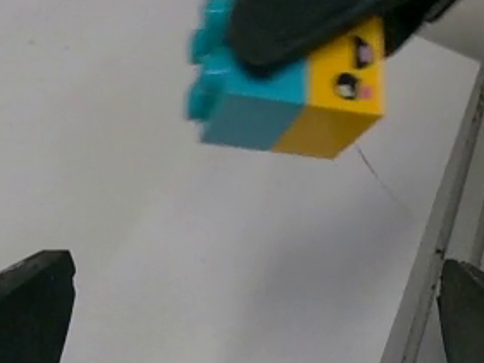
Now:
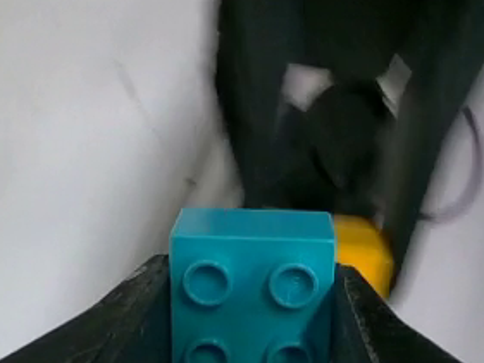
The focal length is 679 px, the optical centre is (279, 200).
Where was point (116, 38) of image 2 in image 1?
hidden
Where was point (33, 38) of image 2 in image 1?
hidden
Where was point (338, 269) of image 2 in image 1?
moved
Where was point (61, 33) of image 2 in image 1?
hidden
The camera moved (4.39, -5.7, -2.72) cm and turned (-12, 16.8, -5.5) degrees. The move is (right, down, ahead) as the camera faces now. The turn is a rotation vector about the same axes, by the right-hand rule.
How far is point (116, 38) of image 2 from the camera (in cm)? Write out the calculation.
In image 1: hidden, so can't triangulate
Depth ≈ 60.2 cm
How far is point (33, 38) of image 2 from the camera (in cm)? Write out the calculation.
In image 1: hidden, so can't triangulate
Depth ≈ 55.6 cm
